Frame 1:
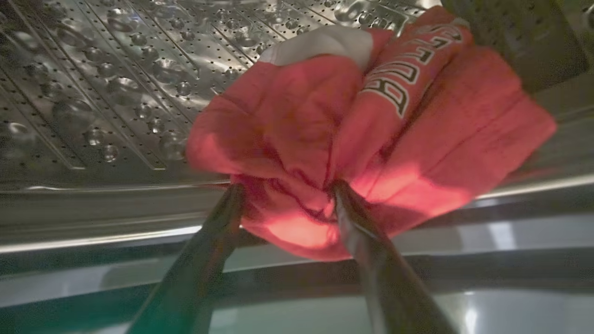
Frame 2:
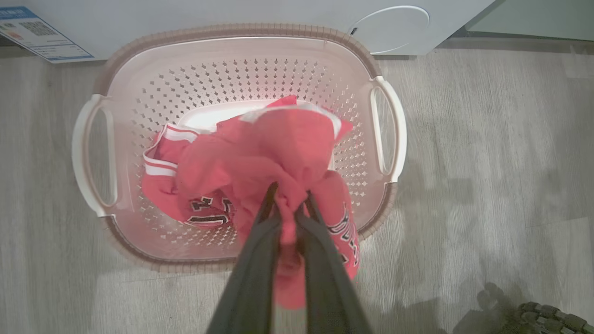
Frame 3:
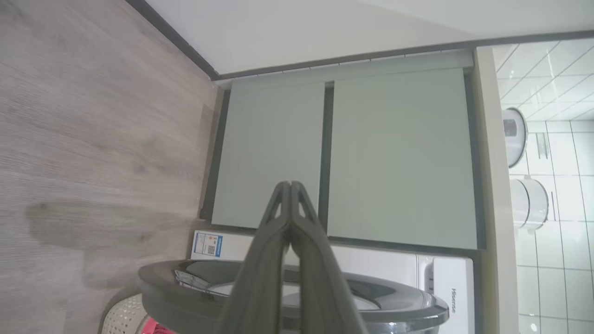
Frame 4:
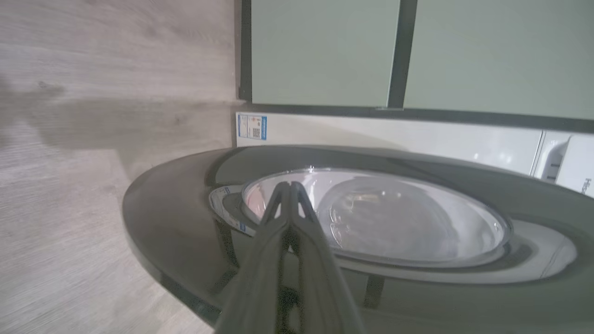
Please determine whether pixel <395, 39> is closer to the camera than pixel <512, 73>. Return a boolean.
false
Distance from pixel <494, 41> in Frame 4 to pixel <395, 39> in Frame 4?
6.5 inches
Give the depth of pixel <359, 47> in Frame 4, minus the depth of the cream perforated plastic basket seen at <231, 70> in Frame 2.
7.0 inches
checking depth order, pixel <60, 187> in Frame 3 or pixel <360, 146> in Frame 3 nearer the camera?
pixel <60, 187> in Frame 3
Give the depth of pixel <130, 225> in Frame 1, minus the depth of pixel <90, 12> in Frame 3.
-14.7 inches
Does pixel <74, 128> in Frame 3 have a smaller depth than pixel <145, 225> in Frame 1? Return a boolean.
false
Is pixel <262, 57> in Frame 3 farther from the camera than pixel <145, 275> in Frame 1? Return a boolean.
true
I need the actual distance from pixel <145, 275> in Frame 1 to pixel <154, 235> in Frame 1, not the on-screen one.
0.9 inches
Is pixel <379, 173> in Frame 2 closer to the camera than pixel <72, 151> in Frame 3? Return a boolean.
true
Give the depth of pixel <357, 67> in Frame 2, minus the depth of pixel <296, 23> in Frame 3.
-15.0 inches
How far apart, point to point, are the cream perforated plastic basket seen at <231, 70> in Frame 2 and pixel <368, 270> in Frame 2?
15.1 inches
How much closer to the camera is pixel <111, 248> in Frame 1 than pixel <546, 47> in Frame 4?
8.0 inches
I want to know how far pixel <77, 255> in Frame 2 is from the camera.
13.6 inches
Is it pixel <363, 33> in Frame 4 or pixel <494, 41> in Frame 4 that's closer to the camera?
pixel <494, 41> in Frame 4
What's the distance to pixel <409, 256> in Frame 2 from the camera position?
16.1 inches
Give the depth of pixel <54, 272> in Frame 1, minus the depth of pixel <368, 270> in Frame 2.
-11.0 inches
